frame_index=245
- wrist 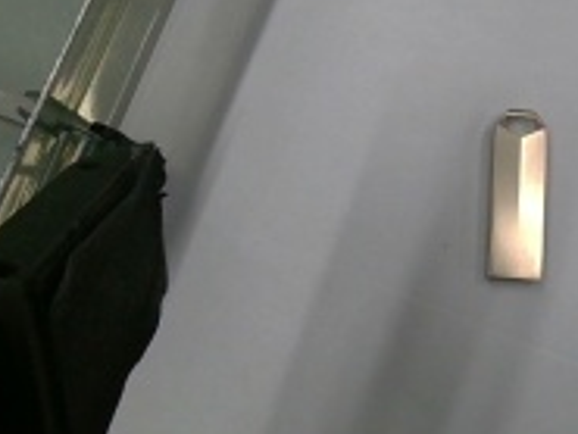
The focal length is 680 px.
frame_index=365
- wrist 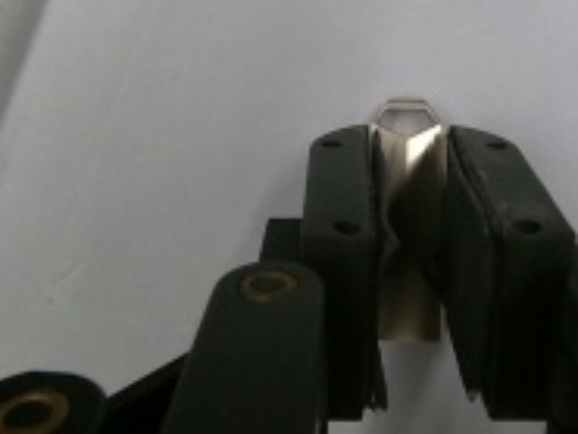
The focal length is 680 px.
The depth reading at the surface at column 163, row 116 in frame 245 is 16.0 cm.
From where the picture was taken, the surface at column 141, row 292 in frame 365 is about 11.5 cm away.
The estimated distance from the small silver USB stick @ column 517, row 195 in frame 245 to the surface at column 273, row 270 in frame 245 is 5.7 cm.
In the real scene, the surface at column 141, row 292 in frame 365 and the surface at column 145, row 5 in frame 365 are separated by 4.8 cm, point to point.
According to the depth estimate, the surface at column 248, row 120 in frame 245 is 15.9 cm from the camera.
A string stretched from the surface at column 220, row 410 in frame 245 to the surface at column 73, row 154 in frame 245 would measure 6.4 cm.
